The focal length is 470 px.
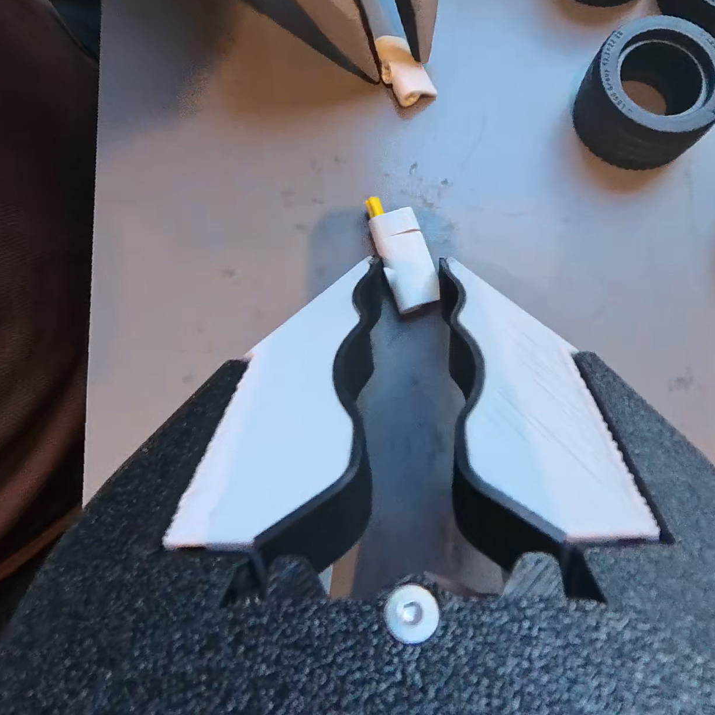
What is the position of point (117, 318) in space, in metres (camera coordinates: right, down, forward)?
(-0.075, -0.014, 0.161)

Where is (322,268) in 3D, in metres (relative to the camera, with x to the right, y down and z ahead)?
(-0.010, -0.030, 0.156)

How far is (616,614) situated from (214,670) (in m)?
0.043

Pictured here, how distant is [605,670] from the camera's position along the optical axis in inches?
1.88

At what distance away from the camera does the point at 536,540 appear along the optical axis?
0.066m

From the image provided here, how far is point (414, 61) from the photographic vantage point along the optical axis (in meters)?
0.154

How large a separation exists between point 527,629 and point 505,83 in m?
0.168

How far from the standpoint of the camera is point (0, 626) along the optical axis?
0.749ft

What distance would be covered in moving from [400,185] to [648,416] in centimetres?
11.0

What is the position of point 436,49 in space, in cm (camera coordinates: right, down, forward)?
(3.0, -11.3, 15.9)

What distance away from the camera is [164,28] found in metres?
0.172

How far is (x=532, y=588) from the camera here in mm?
58

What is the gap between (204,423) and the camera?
0.280 feet

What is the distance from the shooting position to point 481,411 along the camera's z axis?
82 millimetres

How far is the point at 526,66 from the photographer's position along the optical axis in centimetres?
15.5
